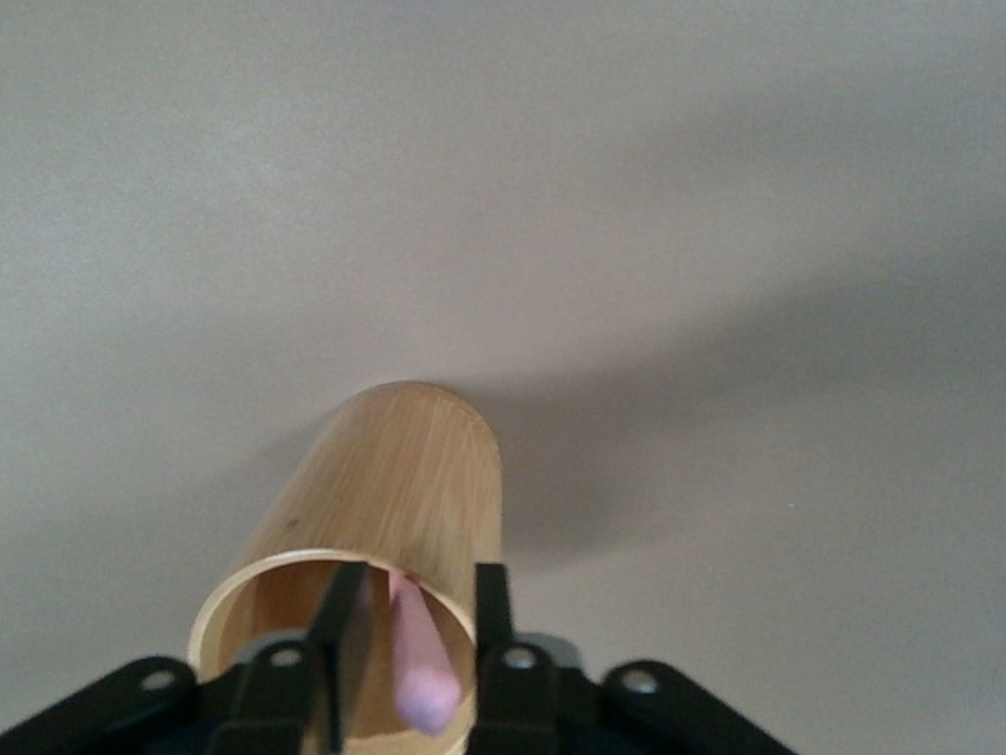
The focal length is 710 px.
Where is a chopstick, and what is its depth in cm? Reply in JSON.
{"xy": [426, 677], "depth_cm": 14.5}
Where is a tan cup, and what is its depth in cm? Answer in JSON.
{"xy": [404, 475], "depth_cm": 21.7}
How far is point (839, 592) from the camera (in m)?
0.31
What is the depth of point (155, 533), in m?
0.33
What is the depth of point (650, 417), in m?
0.29
